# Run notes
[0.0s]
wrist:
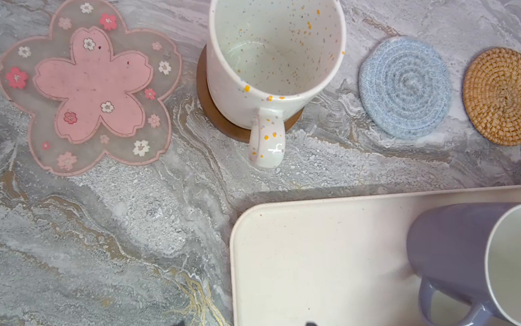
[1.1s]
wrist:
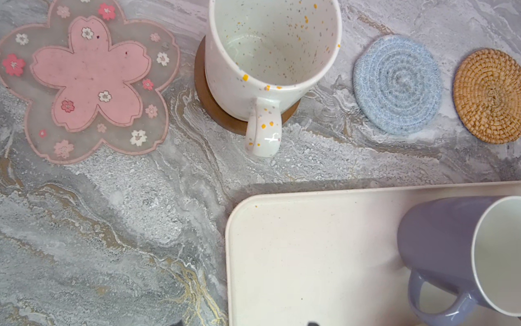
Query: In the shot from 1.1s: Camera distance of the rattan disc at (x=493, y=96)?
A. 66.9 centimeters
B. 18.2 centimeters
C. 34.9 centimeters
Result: C.
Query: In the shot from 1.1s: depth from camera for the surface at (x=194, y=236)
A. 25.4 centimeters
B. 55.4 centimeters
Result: A.
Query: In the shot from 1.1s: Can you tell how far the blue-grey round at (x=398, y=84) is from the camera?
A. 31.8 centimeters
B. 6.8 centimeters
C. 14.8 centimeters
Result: A.
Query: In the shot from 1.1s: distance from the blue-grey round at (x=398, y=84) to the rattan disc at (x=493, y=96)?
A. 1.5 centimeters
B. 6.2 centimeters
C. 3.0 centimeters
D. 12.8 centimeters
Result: D.
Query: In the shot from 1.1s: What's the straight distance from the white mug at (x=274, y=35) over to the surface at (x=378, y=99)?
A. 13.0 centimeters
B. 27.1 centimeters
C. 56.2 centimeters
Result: A.
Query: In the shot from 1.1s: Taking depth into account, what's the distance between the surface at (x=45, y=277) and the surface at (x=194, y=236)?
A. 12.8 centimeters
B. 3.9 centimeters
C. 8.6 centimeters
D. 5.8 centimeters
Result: A.
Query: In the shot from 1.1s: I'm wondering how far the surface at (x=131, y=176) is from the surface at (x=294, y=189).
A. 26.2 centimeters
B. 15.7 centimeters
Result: B.
